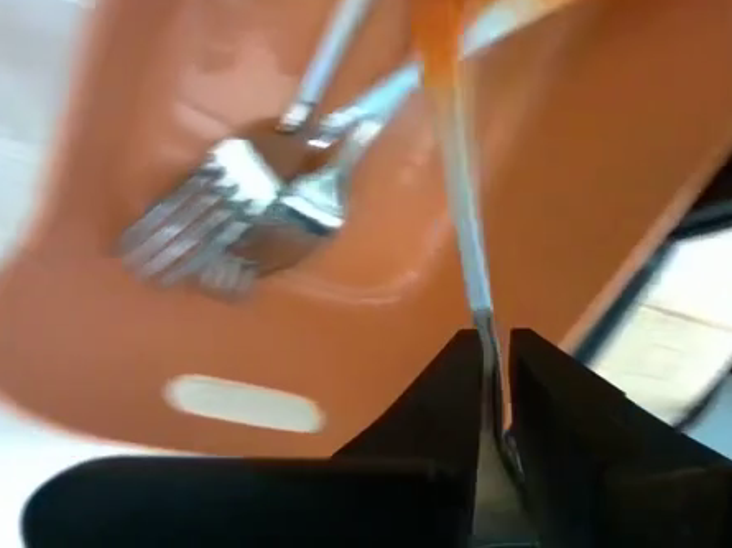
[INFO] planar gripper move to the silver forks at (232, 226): 85 millimeters to the left, 1 millimeter up
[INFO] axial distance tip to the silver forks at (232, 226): 84 millimeters
